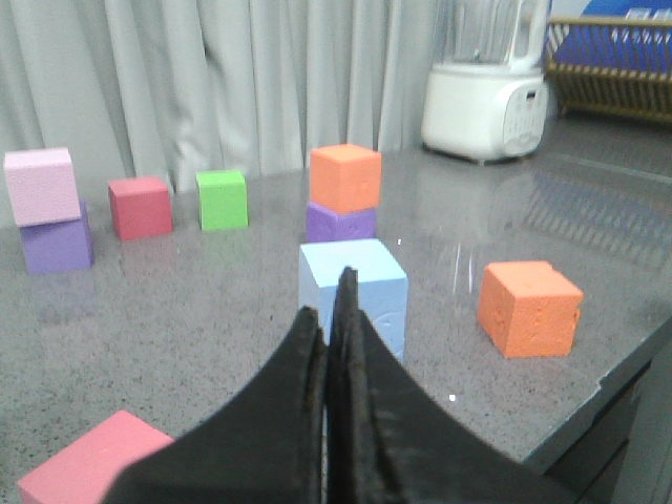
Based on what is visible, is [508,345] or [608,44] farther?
[608,44]

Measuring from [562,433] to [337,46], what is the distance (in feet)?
2.465

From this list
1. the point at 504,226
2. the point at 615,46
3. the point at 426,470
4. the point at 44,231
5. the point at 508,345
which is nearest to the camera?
the point at 426,470

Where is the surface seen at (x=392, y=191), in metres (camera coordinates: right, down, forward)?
(0.092, -0.061, 0.851)

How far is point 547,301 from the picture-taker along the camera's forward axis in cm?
42.5

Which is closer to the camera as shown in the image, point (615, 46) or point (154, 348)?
point (154, 348)

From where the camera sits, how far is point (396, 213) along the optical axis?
2.478ft

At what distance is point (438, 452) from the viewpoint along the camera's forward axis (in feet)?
0.216

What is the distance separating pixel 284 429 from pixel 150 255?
0.577m

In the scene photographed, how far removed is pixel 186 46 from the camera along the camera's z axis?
750mm

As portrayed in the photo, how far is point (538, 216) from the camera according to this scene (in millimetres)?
756

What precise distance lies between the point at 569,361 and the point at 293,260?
0.999ft

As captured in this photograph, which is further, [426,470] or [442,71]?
[442,71]

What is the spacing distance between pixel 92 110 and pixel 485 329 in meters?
0.571

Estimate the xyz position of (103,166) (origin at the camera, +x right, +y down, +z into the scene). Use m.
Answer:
(-0.328, -0.087, 0.727)

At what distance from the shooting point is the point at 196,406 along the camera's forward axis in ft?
1.239

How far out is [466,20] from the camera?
1.071m

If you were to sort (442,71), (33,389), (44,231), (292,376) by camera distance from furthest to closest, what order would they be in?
(442,71) → (44,231) → (33,389) → (292,376)

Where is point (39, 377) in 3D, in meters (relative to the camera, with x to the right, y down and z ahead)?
(-0.232, 0.116, 0.404)

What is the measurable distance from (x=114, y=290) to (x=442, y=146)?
28.93 inches

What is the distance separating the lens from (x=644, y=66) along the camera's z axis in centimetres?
124.6

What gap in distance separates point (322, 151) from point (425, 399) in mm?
511

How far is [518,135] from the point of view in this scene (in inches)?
39.64
